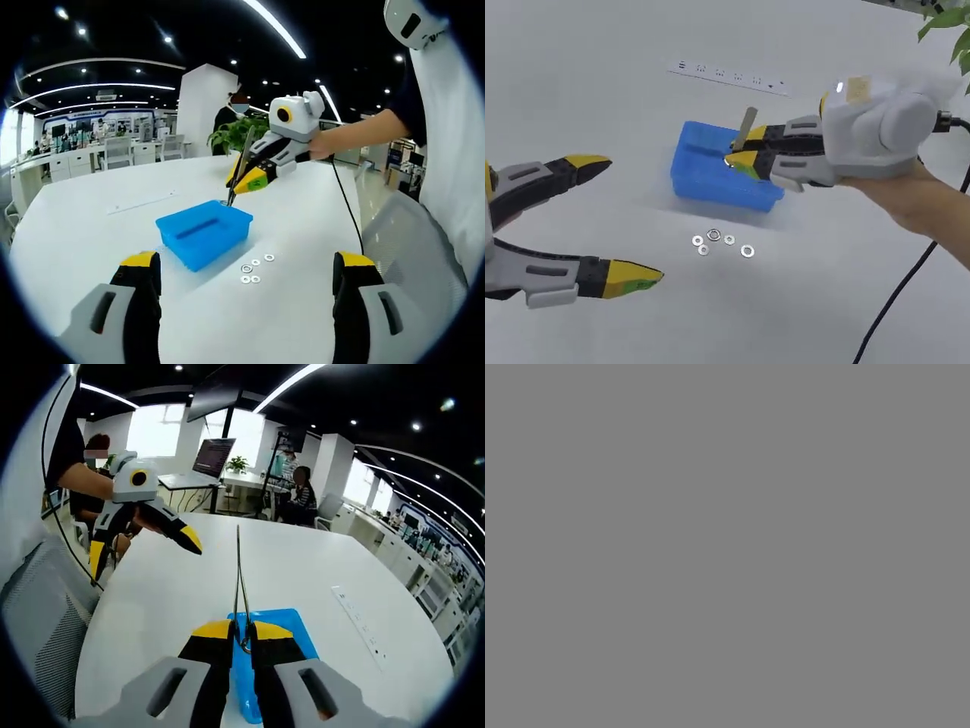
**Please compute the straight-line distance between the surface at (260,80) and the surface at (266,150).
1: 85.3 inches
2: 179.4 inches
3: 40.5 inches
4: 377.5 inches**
2

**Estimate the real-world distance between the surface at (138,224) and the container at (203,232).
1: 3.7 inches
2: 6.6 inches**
2

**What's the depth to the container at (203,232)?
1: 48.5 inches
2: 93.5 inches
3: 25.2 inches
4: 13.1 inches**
4

